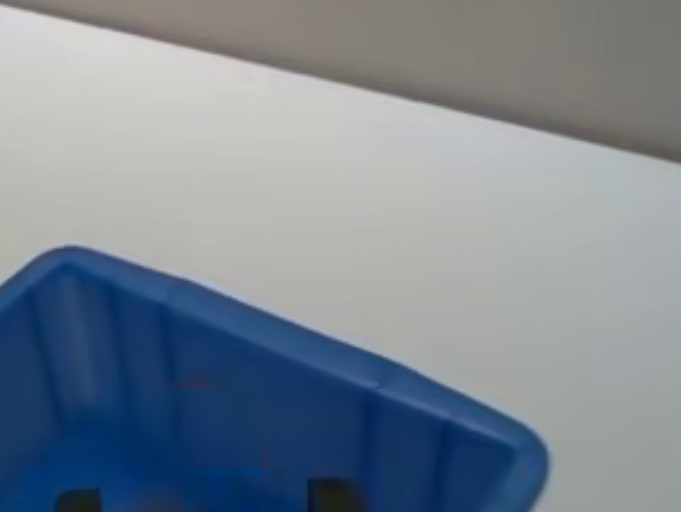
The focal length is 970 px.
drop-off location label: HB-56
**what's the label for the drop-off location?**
HB-56

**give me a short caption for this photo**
blue plastic bin on a white surface

**Determine whether the spot at column 261, row 8 or the spot at column 539, row 183 is closer to the camera.**
spot at column 539, row 183

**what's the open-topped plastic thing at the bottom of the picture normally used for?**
it's normally used for holding or storing loose items.

**What's the range from the camera to the box at pixel column 281, row 348? I need it in millimetres. Digits only.**
295

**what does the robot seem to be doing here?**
reaching into or over a container

